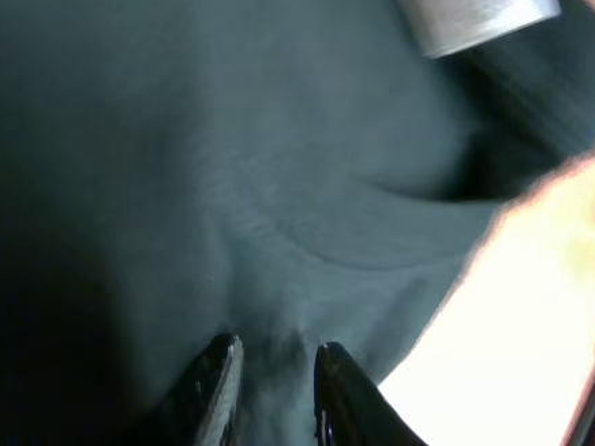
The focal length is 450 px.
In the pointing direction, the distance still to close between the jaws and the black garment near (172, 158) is 1.3 inches.
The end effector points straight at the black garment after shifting 1.0 inches to the left and 1.3 inches up.
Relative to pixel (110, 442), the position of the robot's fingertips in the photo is higher.
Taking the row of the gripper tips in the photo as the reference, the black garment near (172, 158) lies above it.
